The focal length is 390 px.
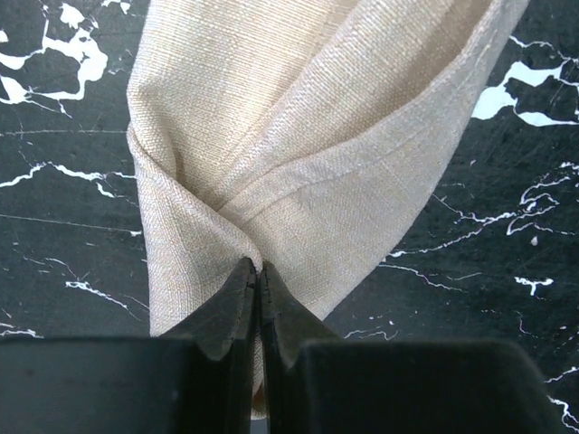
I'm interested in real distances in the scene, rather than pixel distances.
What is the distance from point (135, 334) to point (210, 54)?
0.12 meters

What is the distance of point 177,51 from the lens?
12.3cm

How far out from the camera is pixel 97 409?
2.9cm

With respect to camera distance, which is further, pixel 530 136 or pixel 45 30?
pixel 530 136

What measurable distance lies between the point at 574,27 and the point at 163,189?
5.80 inches

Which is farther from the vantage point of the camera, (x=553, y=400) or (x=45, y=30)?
(x=553, y=400)

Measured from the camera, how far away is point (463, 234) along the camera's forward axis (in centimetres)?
16.0

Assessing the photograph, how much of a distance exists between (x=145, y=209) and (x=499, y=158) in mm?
131

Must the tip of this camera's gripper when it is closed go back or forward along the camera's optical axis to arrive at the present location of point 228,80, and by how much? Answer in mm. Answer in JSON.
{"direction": "back", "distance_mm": 20}

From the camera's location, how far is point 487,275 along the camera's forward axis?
0.549 ft

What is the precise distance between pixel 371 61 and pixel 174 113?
6.6 cm

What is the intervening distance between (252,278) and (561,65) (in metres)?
0.13

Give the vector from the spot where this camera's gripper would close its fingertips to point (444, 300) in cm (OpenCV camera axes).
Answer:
(7.8, 1.7, 2.2)

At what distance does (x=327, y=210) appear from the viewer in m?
0.14

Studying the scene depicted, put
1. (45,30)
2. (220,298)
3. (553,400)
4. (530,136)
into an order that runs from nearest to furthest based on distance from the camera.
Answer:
(220,298)
(45,30)
(530,136)
(553,400)

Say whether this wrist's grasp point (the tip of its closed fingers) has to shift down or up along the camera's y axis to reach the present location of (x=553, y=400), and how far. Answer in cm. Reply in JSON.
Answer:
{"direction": "down", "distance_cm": 6.9}

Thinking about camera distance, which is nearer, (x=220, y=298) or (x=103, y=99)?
(x=220, y=298)

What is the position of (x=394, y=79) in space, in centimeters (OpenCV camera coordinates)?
(3.3, -4.4, 12.7)

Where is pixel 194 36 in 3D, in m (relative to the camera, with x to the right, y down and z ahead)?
(-0.030, -0.057, 0.122)

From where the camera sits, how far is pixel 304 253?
0.14 meters

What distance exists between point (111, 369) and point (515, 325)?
18.8 centimetres

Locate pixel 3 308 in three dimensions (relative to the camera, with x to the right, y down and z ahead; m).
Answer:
(-0.125, 0.040, 0.161)

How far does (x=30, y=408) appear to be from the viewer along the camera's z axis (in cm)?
2.8

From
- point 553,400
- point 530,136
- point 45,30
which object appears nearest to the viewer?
point 45,30

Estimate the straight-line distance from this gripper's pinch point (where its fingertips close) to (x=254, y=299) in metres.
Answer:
0.05

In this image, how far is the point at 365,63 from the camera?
124mm

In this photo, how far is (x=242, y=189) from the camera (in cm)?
13.8
